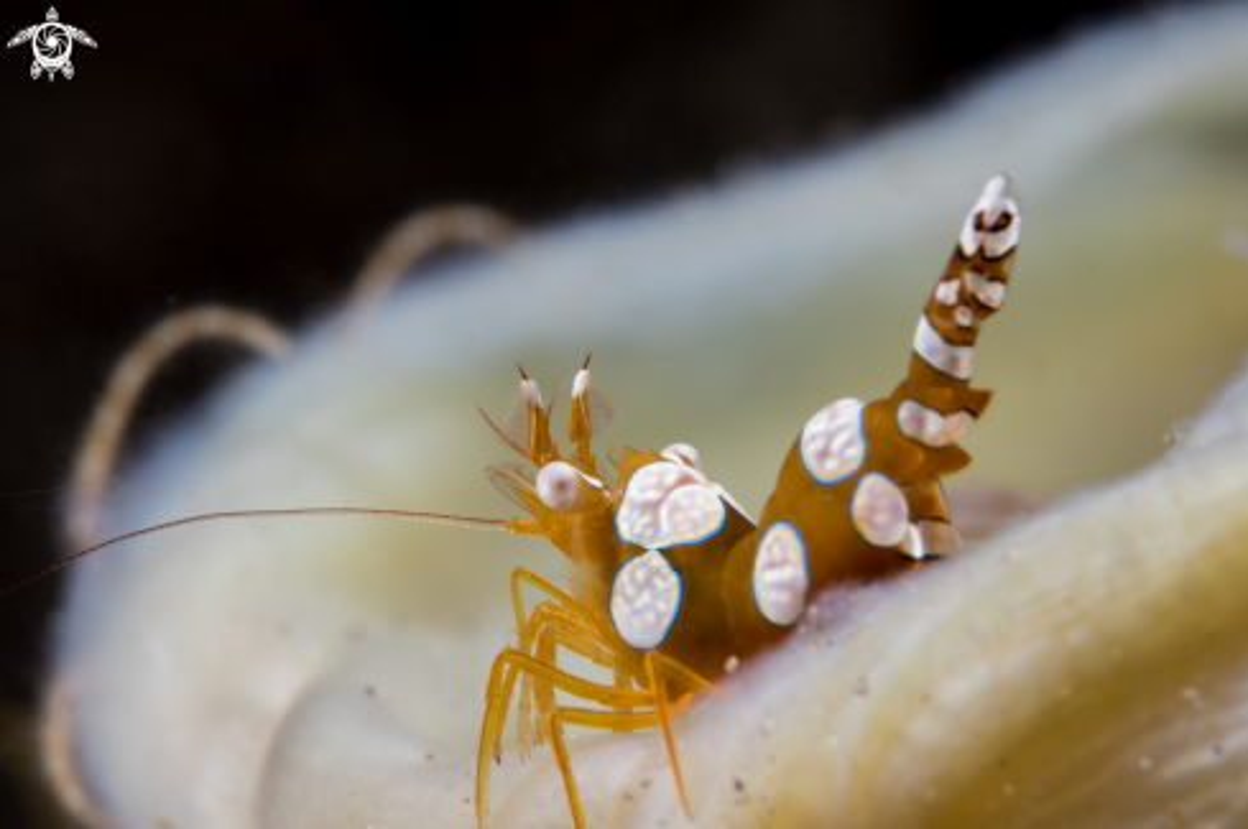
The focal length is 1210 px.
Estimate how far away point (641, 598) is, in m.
0.025
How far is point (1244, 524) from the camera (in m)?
0.018
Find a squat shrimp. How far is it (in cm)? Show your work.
Location: (708, 544)
Endpoints: (478, 758), (1019, 233)
Span in pixels = √((1019 - 478)² + (758 - 233)²) = 754 px
Physical span ≈ 1.5 cm
Depth = focal length × physical span / span in pixels = 1210 × 1.5 / 754 = 2.4 cm
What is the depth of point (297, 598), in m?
0.034
